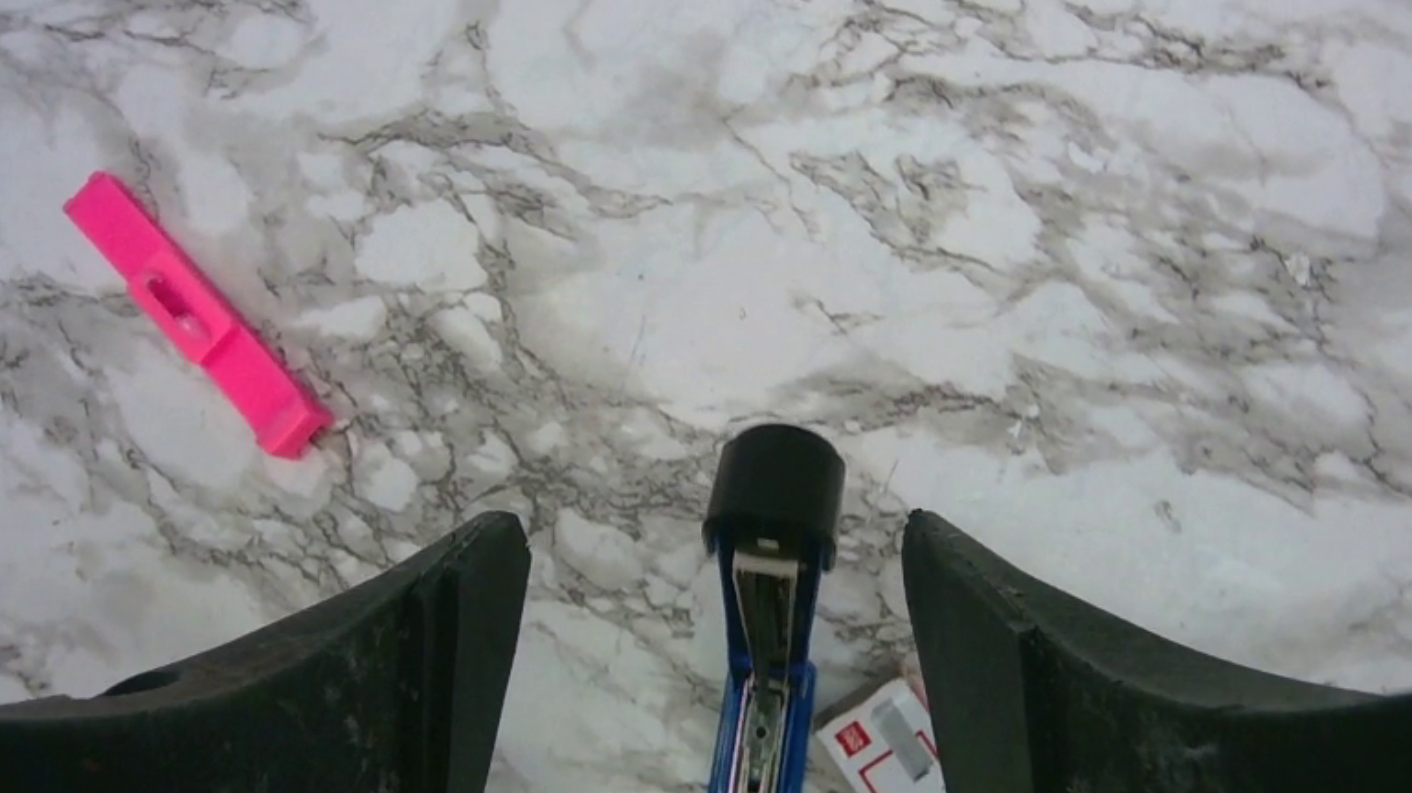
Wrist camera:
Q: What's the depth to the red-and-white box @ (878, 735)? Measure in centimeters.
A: ~27.5 cm
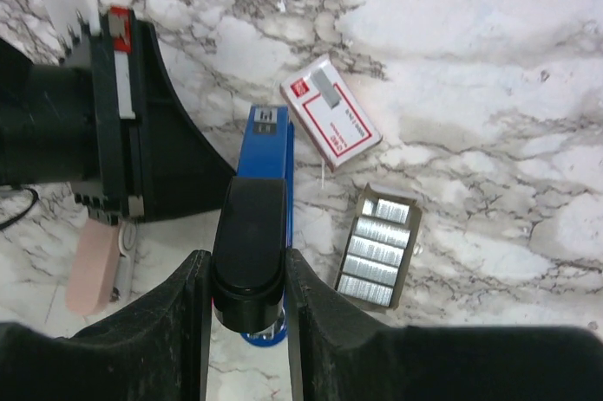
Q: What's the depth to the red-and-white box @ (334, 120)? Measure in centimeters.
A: ~24.3 cm
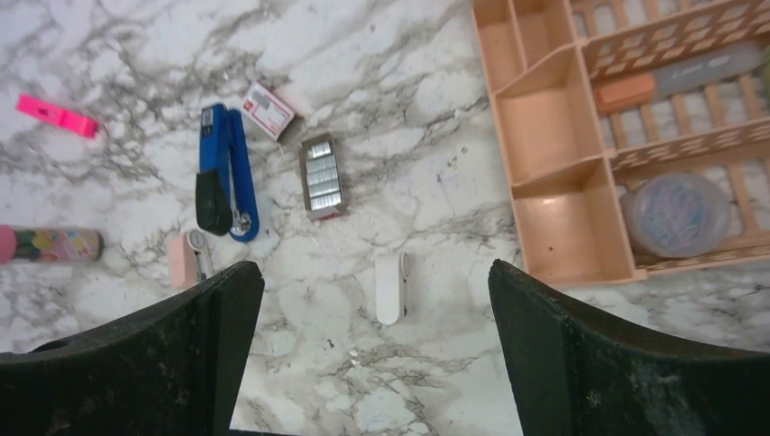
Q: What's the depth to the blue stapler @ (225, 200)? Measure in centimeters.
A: ~39.2 cm
